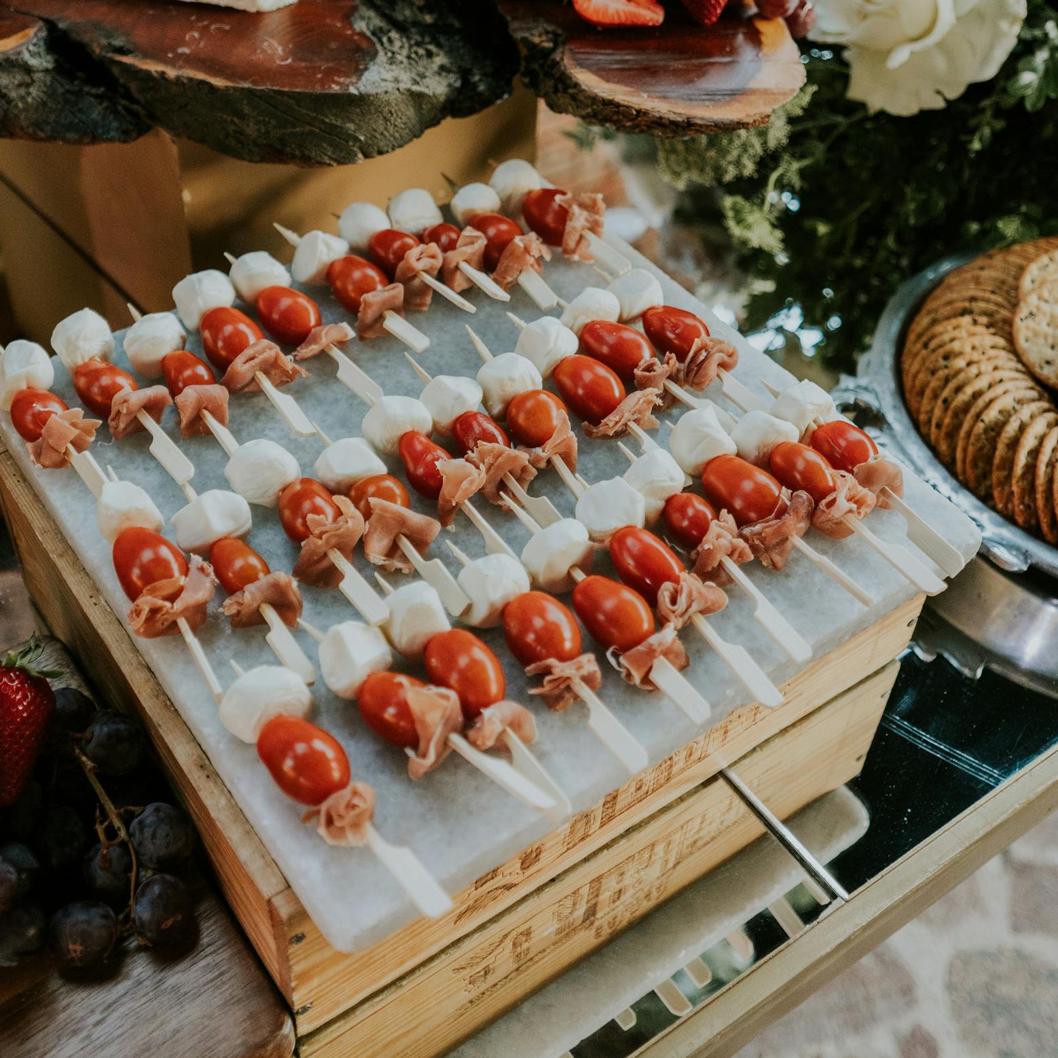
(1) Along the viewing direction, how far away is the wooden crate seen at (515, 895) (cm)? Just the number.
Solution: 71.9
